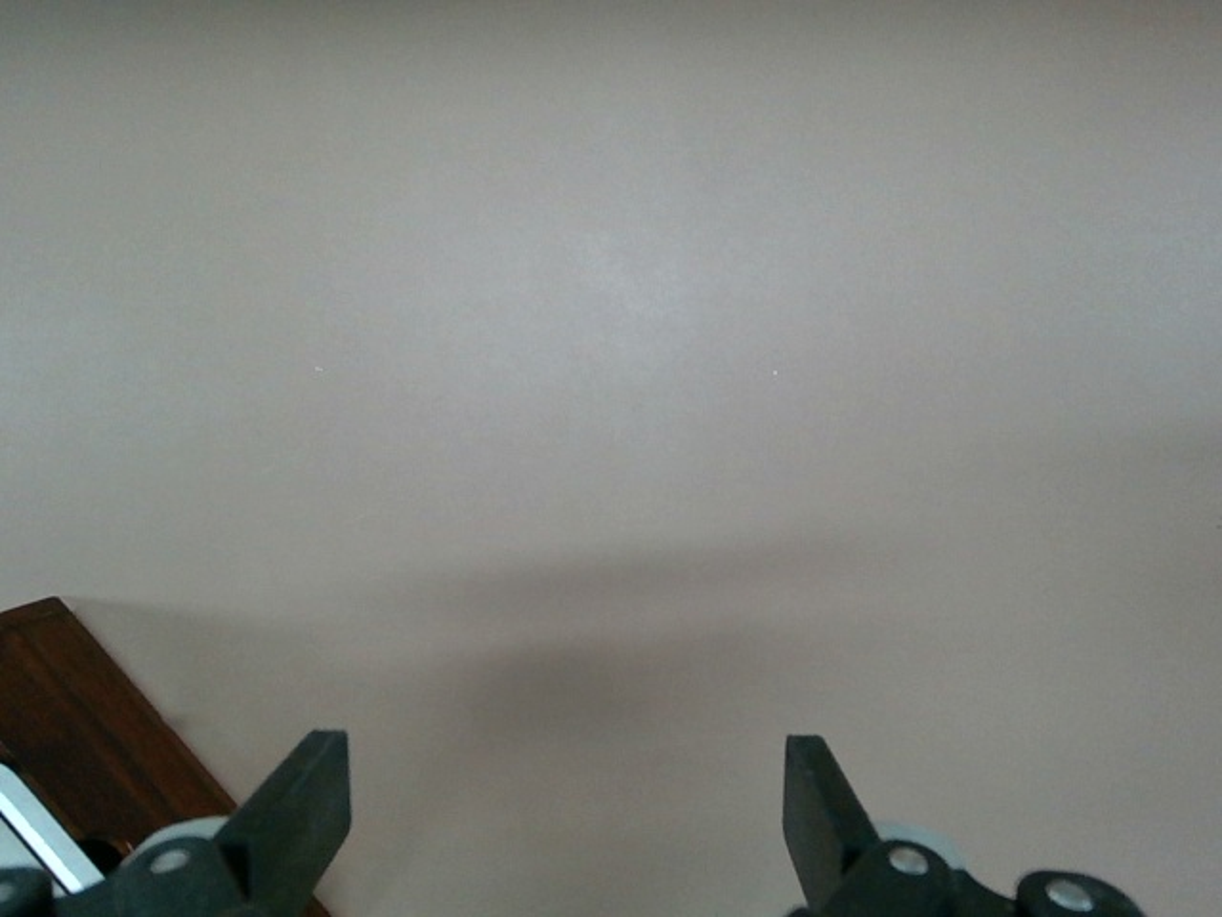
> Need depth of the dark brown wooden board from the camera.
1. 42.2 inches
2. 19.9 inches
2
